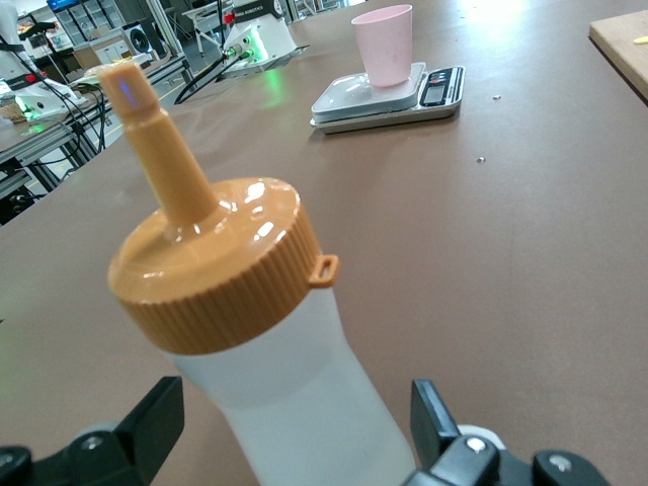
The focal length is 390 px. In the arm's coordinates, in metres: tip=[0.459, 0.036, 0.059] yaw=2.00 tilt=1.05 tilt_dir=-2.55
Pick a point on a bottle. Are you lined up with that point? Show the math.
Bottle: at (273, 354)
Where the gripper would land if lowered straight down: (342, 456)
Error right in the picture ≈ 0.017 m, ignoring height (the point only appears left of the landing spot because of the viewpoint)
Error up in the picture ≈ -0.034 m, ignoring height (the point only appears above the landing spot because of the viewpoint)
Picture right, in the arm's axes = (cos(yaw), sin(yaw)) = (cos(2.00), sin(2.00)) = (-0.416, 0.909)
Picture up, in the arm's axes = (-sin(yaw), cos(yaw)) = (-0.909, -0.416)
Move = error right * picture right + error up * picture up = 0.017 * (-0.416, 0.909) + (-0.034) * (-0.909, -0.416) = (0.024, 0.030) m
Goal = tip + move = (0.459, 0.036) + (0.024, 0.030) = (0.483, 0.066) m
Distance to move = sqrt(0.024^2 + 0.030^2) = 0.038 m
Lined up (within 0.02 m)? 0.038 >= 0.02, so no
